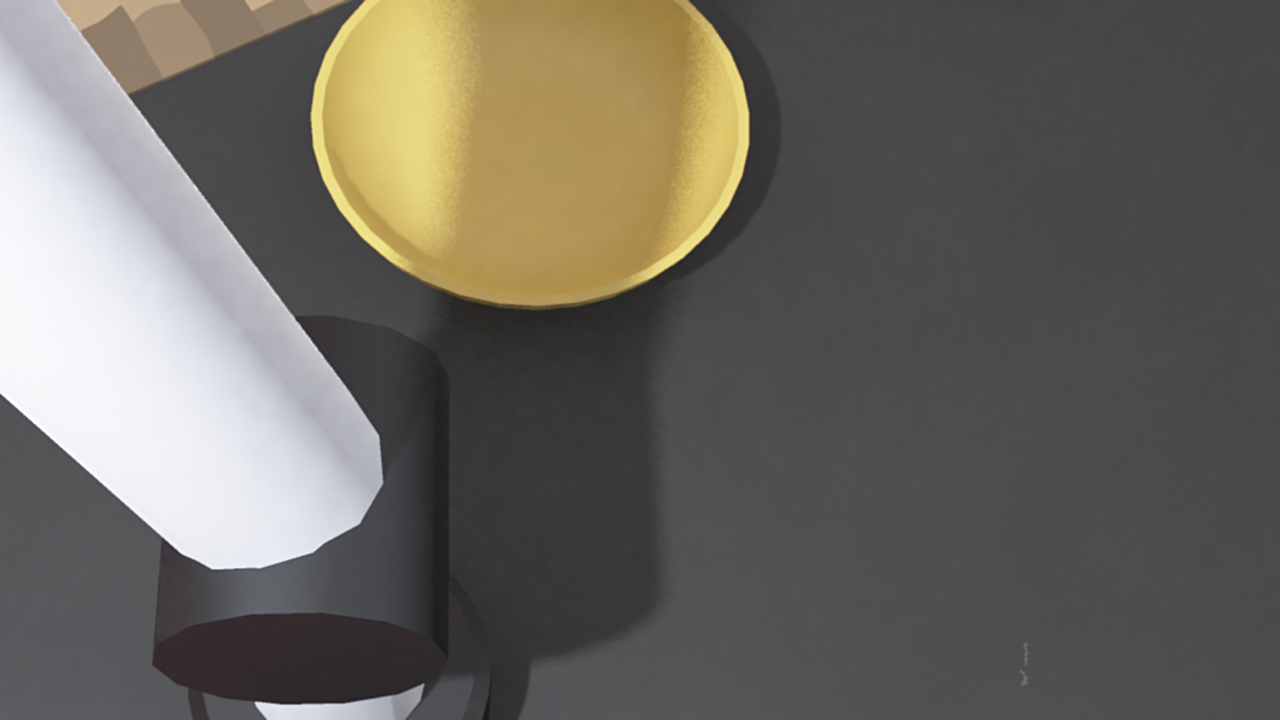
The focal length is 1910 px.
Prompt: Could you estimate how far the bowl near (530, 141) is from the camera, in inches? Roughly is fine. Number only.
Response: 23

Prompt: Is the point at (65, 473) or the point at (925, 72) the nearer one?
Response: point at (65, 473)

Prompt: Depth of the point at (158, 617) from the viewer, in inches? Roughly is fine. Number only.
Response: 14

